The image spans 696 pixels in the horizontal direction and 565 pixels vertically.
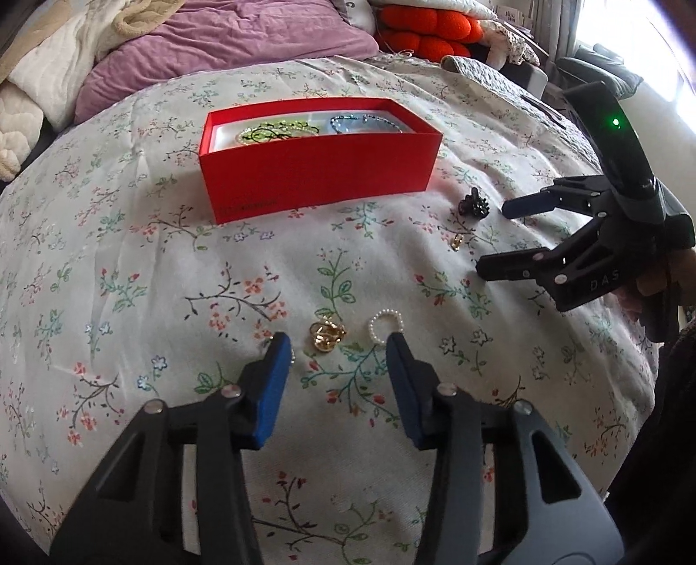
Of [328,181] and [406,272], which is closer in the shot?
[406,272]

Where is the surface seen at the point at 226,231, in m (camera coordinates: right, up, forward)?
(-0.074, 0.028, 0.169)

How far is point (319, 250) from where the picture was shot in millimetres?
163

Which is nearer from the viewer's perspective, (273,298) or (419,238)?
(273,298)

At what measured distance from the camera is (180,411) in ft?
0.205

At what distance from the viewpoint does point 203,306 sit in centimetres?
13.2

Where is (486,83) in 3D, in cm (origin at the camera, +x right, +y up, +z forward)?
(33.3, 42.4, 41.4)

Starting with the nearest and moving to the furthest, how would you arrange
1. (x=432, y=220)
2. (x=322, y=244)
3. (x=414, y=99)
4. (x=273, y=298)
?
(x=273, y=298)
(x=322, y=244)
(x=432, y=220)
(x=414, y=99)

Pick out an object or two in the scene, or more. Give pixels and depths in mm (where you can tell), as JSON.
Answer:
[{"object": "purple quilt", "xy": [226, 47]}, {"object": "small pearl ring", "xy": [385, 326]}, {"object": "red box", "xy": [317, 178], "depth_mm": 177}, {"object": "gold earring", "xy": [326, 334], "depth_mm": 134}, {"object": "black hair clip", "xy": [473, 204], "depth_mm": 185}]

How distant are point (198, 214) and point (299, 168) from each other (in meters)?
0.086

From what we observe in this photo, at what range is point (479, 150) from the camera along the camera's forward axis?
28.5 cm

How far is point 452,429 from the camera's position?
0.054 m

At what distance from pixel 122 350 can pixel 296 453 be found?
0.109 metres

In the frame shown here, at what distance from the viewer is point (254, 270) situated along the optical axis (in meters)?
0.150

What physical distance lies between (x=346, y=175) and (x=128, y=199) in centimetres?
19.8

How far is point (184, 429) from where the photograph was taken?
57 mm

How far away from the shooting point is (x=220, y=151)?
138 mm

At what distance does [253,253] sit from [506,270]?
156 millimetres
